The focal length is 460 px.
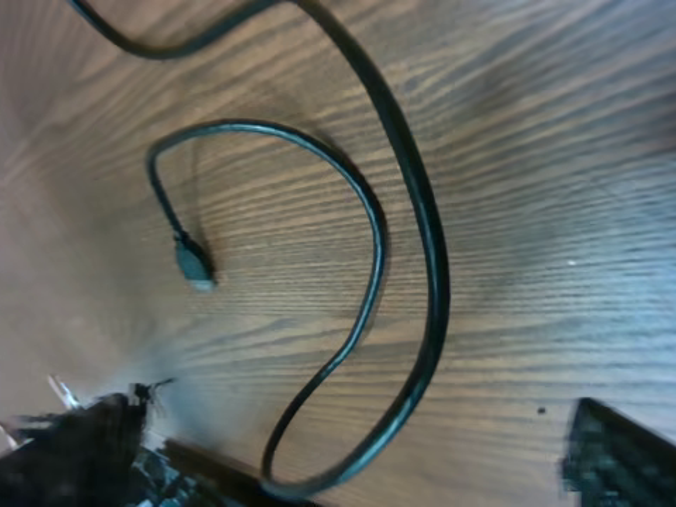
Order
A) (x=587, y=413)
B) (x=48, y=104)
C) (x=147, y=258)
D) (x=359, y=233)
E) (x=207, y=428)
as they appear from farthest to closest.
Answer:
(x=207, y=428)
(x=147, y=258)
(x=48, y=104)
(x=359, y=233)
(x=587, y=413)

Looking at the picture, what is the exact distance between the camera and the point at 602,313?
0.465ft

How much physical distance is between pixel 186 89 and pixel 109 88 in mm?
65

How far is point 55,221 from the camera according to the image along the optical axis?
408mm

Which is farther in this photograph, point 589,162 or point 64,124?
point 64,124

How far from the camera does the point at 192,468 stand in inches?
20.89

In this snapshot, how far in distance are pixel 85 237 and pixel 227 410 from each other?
0.188 metres

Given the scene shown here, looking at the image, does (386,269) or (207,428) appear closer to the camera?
(386,269)

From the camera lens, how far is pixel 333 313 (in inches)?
9.07

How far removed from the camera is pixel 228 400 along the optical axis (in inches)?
15.33

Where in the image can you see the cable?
(434, 268)

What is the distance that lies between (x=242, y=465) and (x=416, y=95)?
44.1cm

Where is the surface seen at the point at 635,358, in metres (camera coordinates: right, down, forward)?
(0.097, 0.034, 0.143)

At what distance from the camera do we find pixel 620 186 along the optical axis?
11.9cm

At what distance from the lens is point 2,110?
1.127ft

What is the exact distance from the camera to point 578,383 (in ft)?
0.531

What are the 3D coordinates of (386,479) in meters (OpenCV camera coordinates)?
(0.032, 0.147, 0.296)

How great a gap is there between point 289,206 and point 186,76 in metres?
0.071
